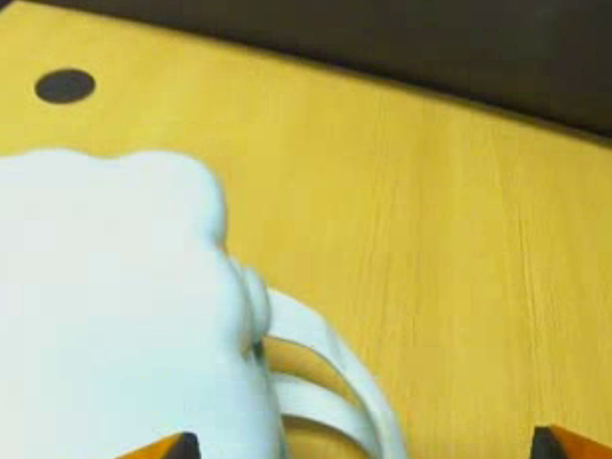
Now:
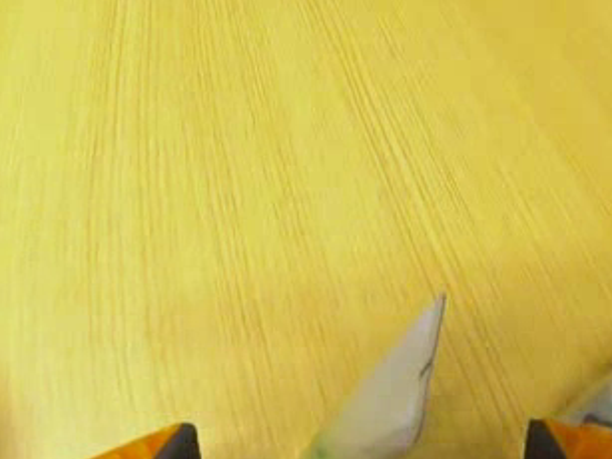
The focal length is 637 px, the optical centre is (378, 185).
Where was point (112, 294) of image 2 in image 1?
out of view
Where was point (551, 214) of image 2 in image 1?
out of view
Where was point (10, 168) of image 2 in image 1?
[457, 399]
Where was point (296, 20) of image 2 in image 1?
out of view
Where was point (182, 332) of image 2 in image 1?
out of view
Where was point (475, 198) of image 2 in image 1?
out of view
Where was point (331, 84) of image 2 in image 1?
out of view
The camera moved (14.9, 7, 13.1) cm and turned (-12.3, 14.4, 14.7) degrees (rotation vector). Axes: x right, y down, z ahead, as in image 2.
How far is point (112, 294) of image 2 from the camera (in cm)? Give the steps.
In image 1: out of view, so can't triangulate
Estimated depth ≈ 23.4 cm
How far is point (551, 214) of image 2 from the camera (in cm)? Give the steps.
In image 1: out of view, so can't triangulate
Estimated depth ≈ 32.4 cm
